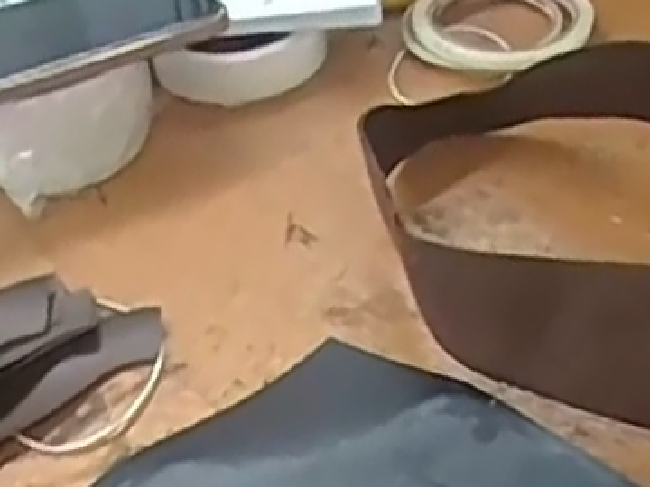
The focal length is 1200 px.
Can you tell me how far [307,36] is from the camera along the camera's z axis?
62.3 cm

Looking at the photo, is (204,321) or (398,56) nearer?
(204,321)

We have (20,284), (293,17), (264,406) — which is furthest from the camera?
(293,17)

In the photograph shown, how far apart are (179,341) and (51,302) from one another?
0.059 meters

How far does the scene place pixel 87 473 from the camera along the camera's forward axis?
1.435 feet

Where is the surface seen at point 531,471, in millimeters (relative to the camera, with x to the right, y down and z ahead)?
(68, 75, 392)

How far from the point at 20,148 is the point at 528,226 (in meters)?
0.233

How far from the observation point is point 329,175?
555 millimetres

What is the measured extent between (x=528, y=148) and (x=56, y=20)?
0.801 ft

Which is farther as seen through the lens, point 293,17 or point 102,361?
point 293,17

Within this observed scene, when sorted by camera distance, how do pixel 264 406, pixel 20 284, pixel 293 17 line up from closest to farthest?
1. pixel 264 406
2. pixel 20 284
3. pixel 293 17

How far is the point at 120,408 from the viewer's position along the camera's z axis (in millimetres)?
460

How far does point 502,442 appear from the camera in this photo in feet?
1.330

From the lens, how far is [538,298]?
1.391ft

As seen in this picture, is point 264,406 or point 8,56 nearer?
point 264,406

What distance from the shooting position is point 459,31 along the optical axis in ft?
2.113

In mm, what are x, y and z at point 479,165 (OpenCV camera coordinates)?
(71, -36, 552)

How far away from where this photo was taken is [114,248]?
1.755 ft

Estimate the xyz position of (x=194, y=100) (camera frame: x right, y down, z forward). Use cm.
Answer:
(-6.7, -7.3, 61.9)

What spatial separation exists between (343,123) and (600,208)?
5.30 inches

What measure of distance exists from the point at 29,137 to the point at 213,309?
0.426ft

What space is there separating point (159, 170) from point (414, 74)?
0.457ft

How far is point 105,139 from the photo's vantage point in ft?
1.872
